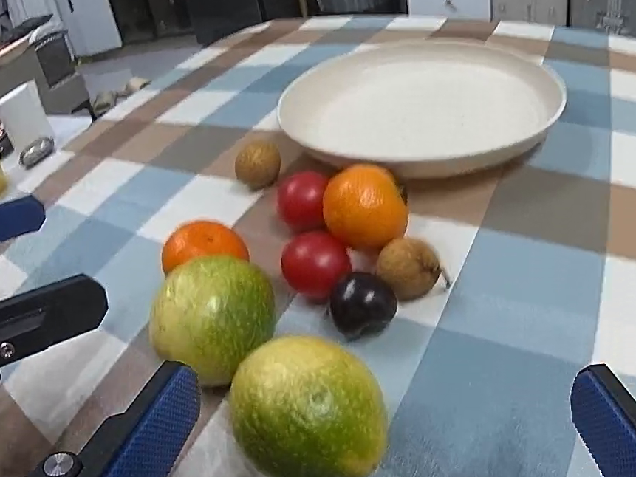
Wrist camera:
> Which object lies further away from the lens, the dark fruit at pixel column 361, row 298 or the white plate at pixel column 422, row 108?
the white plate
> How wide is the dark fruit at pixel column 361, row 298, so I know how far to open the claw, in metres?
0.028 meters
